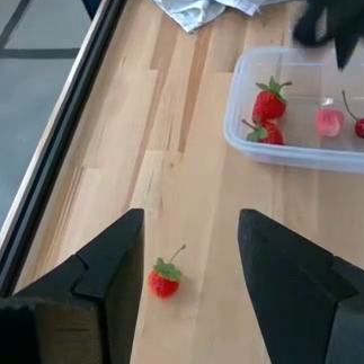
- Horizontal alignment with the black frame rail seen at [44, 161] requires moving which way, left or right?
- For the black frame rail seen at [44, 161], it's left.
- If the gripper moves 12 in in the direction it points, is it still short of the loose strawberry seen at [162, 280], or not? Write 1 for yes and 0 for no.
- 0
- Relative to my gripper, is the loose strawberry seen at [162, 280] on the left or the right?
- Easy: left.
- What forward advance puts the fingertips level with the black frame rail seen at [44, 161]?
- Close to 296 mm.
